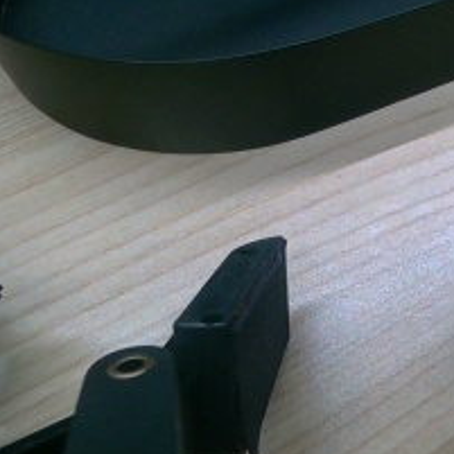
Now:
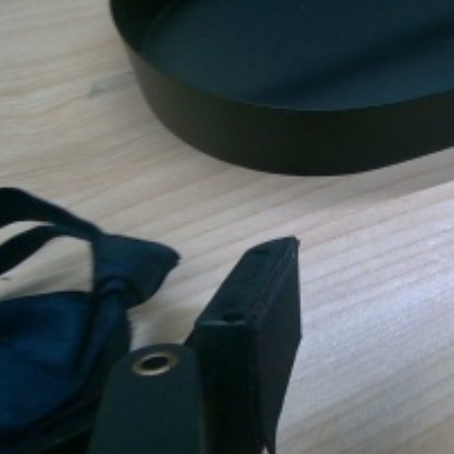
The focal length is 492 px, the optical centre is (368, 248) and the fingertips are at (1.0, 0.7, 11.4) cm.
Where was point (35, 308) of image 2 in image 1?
out of view
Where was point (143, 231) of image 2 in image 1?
out of view
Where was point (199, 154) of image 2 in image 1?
[72, 135]
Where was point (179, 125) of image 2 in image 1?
[45, 100]
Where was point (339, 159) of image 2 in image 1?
[254, 127]
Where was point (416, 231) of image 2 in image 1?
[353, 217]
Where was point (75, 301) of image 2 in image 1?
out of view
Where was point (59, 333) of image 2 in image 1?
out of view
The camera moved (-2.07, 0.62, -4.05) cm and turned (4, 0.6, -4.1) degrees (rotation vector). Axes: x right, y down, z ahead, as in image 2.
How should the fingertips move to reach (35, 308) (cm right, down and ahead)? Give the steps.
In image 1: out of view, so can't triangulate
Depth by eye ~ 12.6 cm
Right of the camera = (x - centre x) * depth / focal length = (35 - 368) * 12.6 / 492 = -8.5 cm
Down from the camera = (y - centre y) * depth / focal length = (308 - 248) * 12.6 / 492 = 1.5 cm
From the fingertips = (right, down, depth) - fingertips = (-8.5, 1.5, 12.6) - (1.0, 0.7, 11.4) = (-9.5, 0.8, 1.2) cm
If I closed now, would that point be between the fingertips? no
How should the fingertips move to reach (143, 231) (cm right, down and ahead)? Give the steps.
In image 1: out of view, so can't triangulate
Depth by eye ~ 15.9 cm
Right of the camera = (x - centre x) * depth / focal length = (143 - 368) * 15.9 / 492 = -7.3 cm
Down from the camera = (y - centre y) * depth / focal length = (231 - 248) * 15.9 / 492 = -0.5 cm
From the fingertips = (right, down, depth) - fingertips = (-7.3, -0.5, 15.9) - (1.0, 0.7, 11.4) = (-8.3, -1.2, 4.5) cm
If I closed now, would that point be between the fingertips? no
